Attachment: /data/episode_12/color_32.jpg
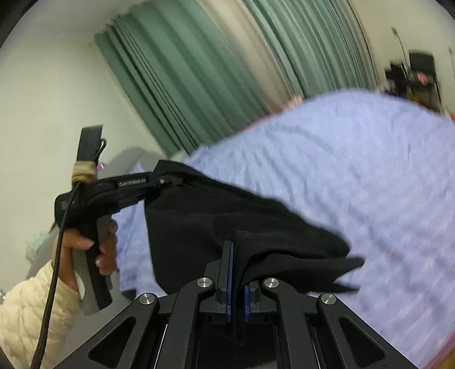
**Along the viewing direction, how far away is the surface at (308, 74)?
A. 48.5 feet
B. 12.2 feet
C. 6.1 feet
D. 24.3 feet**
C

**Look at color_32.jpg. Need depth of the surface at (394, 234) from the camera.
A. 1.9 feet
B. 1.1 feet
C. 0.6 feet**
B

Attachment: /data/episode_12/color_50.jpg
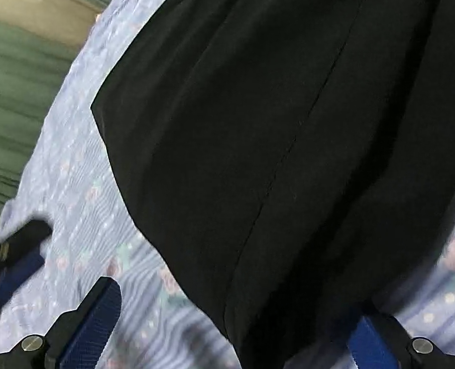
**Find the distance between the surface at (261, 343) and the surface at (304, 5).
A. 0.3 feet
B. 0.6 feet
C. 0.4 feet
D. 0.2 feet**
C

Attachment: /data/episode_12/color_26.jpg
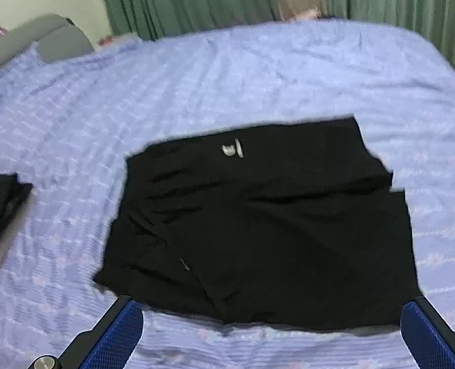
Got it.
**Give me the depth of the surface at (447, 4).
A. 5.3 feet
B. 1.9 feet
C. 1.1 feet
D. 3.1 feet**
A

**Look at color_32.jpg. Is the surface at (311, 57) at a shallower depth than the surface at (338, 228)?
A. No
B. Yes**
A

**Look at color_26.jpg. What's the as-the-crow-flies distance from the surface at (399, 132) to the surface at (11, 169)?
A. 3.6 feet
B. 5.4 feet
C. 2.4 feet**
A

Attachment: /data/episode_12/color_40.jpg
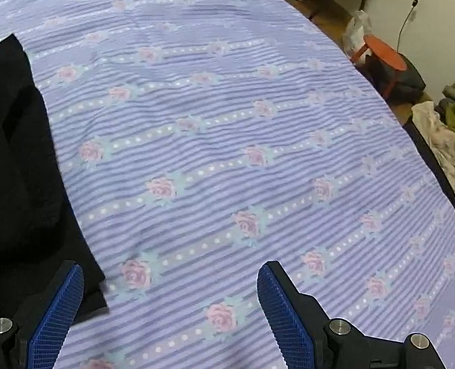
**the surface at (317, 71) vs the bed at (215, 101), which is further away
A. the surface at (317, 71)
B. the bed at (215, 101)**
A

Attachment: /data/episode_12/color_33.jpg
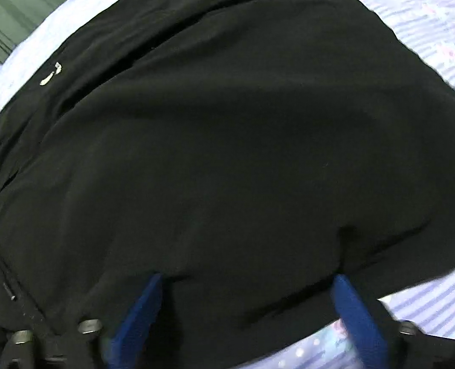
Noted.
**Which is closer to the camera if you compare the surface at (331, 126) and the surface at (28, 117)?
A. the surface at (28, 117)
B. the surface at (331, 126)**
B

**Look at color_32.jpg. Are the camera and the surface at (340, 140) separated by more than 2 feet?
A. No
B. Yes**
B

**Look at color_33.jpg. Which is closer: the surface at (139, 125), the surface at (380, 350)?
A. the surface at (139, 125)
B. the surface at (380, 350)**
B

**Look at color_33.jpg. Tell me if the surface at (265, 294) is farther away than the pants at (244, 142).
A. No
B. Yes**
A

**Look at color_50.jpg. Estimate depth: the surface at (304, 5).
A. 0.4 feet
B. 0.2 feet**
A

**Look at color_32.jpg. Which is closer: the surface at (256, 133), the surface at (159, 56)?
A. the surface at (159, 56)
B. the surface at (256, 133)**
B

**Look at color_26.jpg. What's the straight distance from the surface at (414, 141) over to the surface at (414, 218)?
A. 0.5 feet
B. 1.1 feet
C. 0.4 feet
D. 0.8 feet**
D

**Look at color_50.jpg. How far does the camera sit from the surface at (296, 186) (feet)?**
0.3 feet

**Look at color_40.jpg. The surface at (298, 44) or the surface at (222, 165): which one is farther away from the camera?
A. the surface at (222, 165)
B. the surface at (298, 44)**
B

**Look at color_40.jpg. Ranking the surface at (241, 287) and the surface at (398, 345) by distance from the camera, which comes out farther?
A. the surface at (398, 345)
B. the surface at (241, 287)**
B

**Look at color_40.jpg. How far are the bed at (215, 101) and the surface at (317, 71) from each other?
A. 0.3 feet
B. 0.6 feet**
B

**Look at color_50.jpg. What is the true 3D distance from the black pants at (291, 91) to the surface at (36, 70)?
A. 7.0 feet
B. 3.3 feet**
A

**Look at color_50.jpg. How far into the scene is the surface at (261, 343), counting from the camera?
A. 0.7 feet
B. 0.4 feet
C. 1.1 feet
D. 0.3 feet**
D

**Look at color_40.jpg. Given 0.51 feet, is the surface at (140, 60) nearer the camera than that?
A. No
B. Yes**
A

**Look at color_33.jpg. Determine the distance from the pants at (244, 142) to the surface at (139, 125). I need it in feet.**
0.2 feet

